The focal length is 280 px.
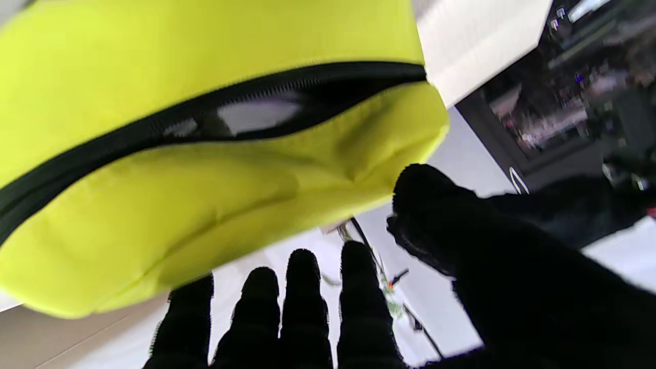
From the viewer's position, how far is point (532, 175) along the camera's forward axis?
0.898m

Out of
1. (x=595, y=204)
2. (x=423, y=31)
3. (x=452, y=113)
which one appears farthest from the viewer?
(x=452, y=113)

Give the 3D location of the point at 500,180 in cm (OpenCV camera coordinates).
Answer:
(63.7, -1.3, 96.1)

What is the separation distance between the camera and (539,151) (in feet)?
2.885

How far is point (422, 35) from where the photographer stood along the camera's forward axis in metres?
0.297

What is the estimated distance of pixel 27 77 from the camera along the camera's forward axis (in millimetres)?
96

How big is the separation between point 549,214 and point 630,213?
0.055m

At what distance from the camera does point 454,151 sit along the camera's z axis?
1038 millimetres

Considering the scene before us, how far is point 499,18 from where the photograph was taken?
373 millimetres

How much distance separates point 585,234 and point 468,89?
57.6cm

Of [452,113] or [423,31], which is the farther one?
[452,113]

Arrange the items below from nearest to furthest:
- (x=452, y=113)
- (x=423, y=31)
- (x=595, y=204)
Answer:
(x=595, y=204) → (x=423, y=31) → (x=452, y=113)

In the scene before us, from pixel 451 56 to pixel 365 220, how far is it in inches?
34.22

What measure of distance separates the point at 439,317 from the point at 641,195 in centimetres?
100.4

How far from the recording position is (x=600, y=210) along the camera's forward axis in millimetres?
191

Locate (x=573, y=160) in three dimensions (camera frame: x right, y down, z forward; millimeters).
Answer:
(771, -70, 828)

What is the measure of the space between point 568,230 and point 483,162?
90.1cm

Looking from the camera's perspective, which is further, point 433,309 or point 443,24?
point 433,309

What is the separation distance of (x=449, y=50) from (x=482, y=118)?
0.703 m

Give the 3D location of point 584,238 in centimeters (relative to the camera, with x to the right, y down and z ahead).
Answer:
(19.1, 3.9, 19.7)

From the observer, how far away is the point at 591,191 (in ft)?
0.637

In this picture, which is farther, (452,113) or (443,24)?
(452,113)

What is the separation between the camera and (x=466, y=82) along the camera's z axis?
59.9cm
